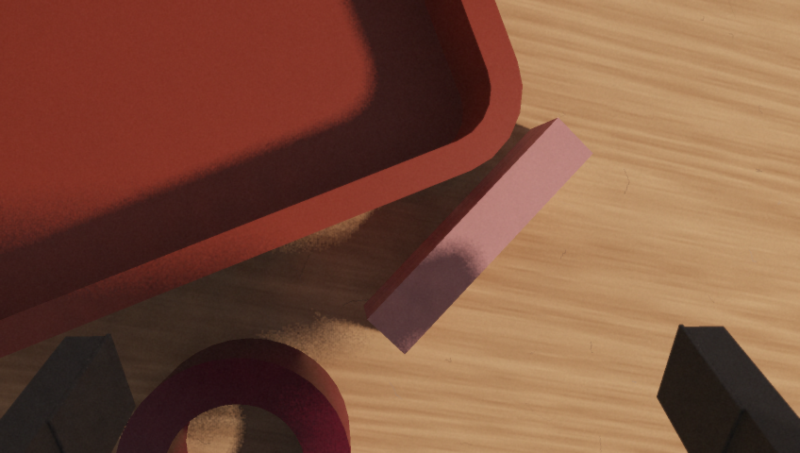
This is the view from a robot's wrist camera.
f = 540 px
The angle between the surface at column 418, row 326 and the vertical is 90 deg.
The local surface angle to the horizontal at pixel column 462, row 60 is 90 deg.
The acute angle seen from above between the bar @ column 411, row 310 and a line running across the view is 46 deg.
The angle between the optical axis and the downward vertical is 7 deg.
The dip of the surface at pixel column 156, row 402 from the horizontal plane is 0 deg.
